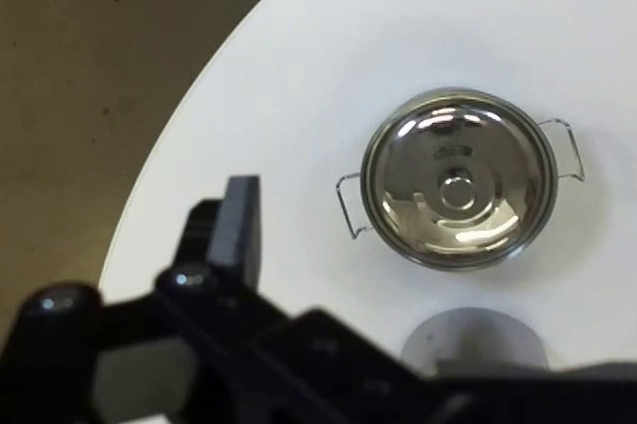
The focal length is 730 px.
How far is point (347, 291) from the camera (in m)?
0.438
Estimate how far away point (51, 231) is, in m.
1.450
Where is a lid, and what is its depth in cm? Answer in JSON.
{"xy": [458, 159], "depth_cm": 34.3}
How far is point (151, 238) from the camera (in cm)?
45.9
